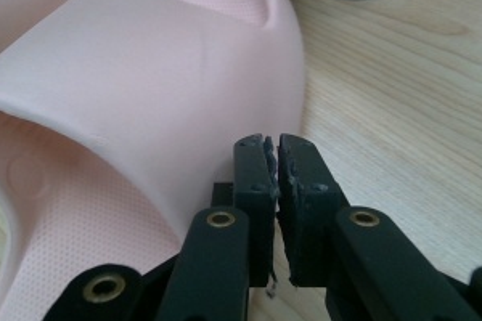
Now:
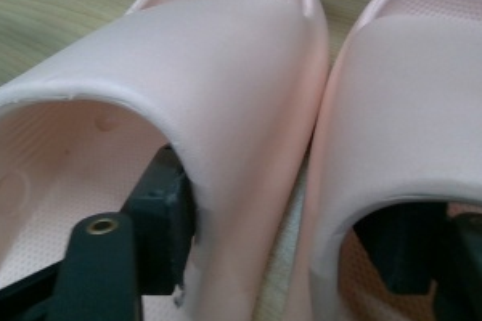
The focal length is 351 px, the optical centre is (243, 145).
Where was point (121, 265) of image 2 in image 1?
on the gripper
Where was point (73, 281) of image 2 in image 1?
on the gripper
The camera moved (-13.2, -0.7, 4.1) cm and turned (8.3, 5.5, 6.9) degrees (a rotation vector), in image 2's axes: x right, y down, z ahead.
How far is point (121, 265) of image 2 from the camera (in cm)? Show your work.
In image 1: it moves with the camera, so can't triangulate
Depth by eye ≈ 5.8 cm
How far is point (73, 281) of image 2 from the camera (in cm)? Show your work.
In image 1: it moves with the camera, so can't triangulate
Depth by eye ≈ 5.5 cm
